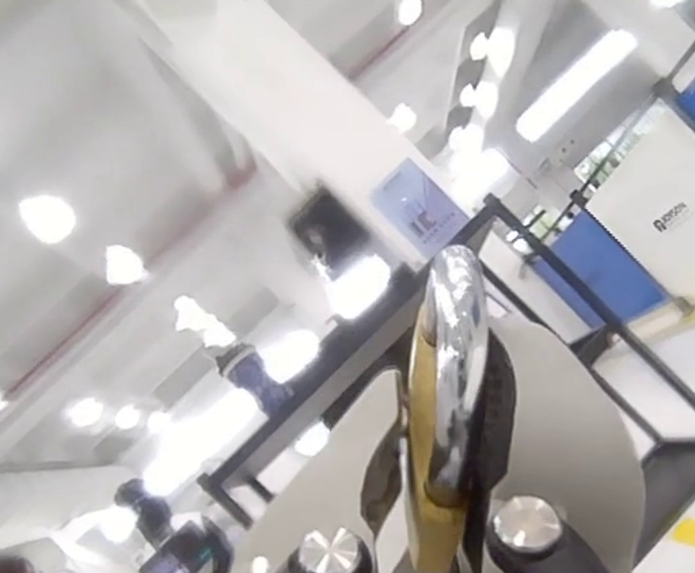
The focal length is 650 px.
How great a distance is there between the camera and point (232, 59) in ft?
9.847

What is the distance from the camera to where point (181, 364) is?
5.150 m

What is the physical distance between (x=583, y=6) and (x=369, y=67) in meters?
1.757

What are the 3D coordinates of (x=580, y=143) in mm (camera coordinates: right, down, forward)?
(1884, -1167, 5282)

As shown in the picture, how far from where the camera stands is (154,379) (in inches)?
200.93

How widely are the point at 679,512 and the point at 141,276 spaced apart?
392.1cm

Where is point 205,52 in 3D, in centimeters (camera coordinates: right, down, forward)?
(-57.3, -95.9, 298.9)

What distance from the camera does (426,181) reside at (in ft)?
10.112

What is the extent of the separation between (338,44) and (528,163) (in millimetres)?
2025

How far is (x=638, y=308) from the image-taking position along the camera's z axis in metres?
4.166

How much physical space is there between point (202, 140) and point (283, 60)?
3.963 ft

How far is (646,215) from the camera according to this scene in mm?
3690

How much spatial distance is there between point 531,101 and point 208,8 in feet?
10.730

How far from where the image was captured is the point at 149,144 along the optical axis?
383.0 centimetres

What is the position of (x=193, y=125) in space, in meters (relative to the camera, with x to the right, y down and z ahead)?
(-0.837, -0.877, 3.970)

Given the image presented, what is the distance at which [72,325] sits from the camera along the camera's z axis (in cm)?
437.5

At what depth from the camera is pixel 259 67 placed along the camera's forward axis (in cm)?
302.0

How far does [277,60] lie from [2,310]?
2.098 m
